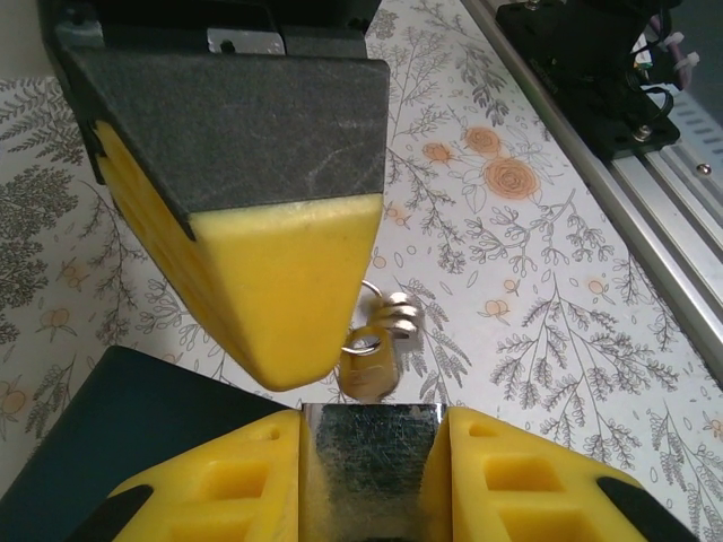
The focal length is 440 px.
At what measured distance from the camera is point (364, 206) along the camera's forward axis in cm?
8.0

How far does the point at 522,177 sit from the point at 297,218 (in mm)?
279

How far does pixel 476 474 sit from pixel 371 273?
0.208 metres

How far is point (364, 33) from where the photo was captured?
0.104 meters

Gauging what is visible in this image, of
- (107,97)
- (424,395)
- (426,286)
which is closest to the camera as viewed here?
(107,97)

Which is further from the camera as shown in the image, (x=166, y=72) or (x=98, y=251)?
(x=98, y=251)

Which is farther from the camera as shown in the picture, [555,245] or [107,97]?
[555,245]

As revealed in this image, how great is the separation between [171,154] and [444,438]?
2.64 inches

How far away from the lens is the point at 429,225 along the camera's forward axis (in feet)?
0.957

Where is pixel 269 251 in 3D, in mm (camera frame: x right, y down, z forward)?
(-16, -3, 73)

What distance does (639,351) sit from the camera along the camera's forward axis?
0.827 ft

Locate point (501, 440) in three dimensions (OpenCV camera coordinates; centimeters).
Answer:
(2.3, 2.9, 7.5)

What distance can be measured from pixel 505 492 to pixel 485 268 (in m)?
0.225

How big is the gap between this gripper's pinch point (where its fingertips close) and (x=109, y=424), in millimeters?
62

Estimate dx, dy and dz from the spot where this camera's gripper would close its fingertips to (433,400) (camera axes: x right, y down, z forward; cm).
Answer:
(3.4, 3.4, 13.9)

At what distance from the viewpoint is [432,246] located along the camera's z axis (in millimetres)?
283

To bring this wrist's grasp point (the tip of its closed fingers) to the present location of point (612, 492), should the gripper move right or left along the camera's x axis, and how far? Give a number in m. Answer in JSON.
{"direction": "right", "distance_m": 0.032}

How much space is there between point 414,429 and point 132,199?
7.3 cm

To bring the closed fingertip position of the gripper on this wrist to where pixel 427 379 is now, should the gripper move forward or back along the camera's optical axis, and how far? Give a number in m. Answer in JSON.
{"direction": "forward", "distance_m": 0.144}

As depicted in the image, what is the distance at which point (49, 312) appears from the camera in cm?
24.8

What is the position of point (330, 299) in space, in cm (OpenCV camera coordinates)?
(-0.7, 0.5, 8.2)

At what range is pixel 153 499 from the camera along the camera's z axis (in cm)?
6.0

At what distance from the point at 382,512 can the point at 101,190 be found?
11.78 inches

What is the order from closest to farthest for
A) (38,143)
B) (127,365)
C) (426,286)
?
1. (127,365)
2. (426,286)
3. (38,143)

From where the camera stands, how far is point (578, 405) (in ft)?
0.769

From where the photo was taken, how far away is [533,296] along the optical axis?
26.8 cm

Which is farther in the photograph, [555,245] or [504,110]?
[504,110]
